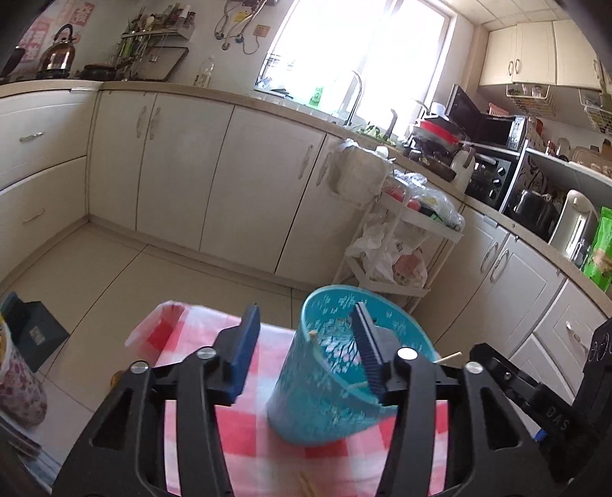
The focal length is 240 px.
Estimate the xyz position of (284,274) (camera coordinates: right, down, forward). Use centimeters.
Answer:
(-9.5, 12.2, 110.6)

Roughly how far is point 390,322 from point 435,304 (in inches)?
37.58

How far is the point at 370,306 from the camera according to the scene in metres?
0.233

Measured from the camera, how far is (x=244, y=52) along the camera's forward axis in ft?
3.305

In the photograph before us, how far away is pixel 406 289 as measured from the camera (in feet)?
2.848

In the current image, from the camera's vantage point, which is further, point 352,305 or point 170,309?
point 170,309

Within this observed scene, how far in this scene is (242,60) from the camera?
1.033m

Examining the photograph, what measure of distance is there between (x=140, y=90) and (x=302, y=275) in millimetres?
1152

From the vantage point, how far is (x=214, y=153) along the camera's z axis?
0.826 metres

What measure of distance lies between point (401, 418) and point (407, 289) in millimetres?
910

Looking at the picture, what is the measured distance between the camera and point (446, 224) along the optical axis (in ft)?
2.381

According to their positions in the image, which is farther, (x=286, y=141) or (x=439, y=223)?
(x=286, y=141)

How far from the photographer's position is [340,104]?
4.132 feet

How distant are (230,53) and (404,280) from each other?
1573 mm

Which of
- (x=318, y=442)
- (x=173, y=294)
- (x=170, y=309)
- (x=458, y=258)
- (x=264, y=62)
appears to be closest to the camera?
(x=318, y=442)

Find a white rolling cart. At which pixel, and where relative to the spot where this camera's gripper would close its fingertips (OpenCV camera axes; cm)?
[417, 219], offset (36.6, -12.9, 56.5)

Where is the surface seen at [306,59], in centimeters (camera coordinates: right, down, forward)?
(1.6, -118.6, 112.9)

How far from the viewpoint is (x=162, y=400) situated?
0.063 metres

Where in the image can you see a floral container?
(19, 382)

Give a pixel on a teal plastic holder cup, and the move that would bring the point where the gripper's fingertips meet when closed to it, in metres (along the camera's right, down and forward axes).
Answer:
(325, 386), offset (0.014, 0.056, 0.005)
